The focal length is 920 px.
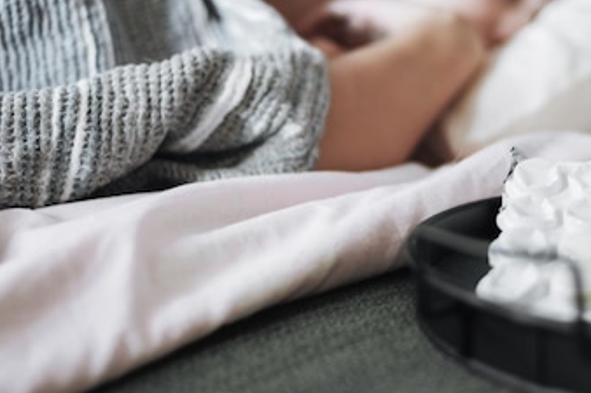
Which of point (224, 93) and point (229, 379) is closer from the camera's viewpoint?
point (229, 379)

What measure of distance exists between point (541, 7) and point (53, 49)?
522 millimetres

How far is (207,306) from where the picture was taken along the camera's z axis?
451 mm

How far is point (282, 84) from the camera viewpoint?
2.01 feet

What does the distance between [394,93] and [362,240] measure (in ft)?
0.88

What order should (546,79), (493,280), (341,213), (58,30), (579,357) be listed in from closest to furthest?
(579,357) < (493,280) < (341,213) < (58,30) < (546,79)

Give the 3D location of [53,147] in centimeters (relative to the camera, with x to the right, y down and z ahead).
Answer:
(-14, -3, 54)

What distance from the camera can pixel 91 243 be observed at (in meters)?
0.46

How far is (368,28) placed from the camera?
85 centimetres

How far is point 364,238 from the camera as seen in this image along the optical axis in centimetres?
51

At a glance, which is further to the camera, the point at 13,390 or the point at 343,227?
the point at 343,227

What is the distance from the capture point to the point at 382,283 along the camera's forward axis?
53 centimetres

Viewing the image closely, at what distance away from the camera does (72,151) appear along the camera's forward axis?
543 millimetres

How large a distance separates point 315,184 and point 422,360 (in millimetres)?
194

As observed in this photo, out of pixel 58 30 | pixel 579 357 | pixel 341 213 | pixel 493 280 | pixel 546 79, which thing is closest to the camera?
pixel 579 357

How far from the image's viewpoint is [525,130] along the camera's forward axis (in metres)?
0.78

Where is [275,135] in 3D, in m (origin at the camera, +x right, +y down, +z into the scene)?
(-0.01, -0.04, 0.62)

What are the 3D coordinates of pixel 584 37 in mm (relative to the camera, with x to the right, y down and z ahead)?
(269, -148, 827)

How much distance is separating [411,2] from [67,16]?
0.36m

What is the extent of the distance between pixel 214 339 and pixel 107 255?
2.6 inches

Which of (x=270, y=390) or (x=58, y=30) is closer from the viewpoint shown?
(x=270, y=390)

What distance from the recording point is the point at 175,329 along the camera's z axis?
0.44 meters

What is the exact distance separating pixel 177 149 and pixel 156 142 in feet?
0.11
